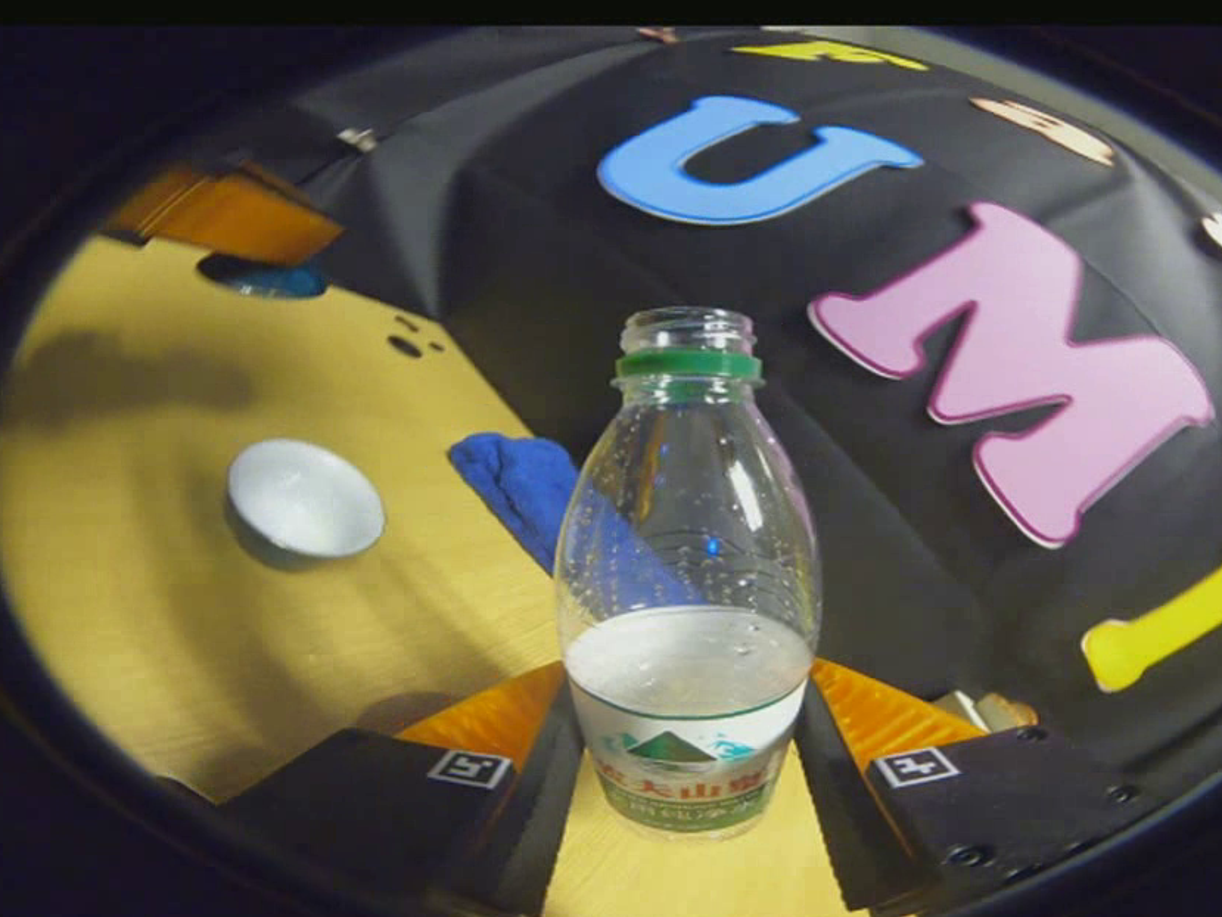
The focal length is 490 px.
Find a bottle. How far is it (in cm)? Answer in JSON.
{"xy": [690, 541], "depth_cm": 9.8}
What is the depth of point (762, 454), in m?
0.105
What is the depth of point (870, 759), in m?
0.085
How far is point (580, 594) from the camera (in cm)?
10.6
